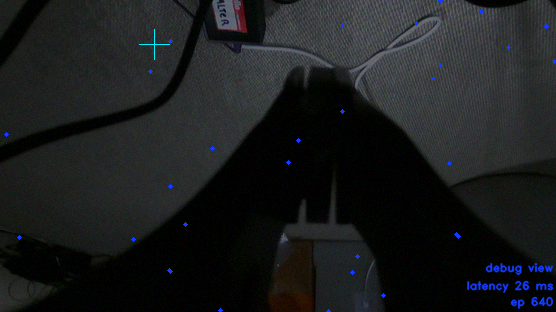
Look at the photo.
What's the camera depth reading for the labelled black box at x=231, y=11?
0.59 meters.
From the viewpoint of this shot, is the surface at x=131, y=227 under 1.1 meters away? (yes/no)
No.
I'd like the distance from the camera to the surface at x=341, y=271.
1.59 meters.
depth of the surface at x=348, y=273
1.58 meters.
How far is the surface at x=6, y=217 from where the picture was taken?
1.58 meters.
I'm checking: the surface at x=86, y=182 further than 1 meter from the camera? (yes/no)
Yes.
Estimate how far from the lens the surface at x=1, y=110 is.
0.99 meters.
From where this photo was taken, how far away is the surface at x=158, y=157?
1.12 meters.
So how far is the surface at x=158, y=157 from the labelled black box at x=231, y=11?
0.65 meters.
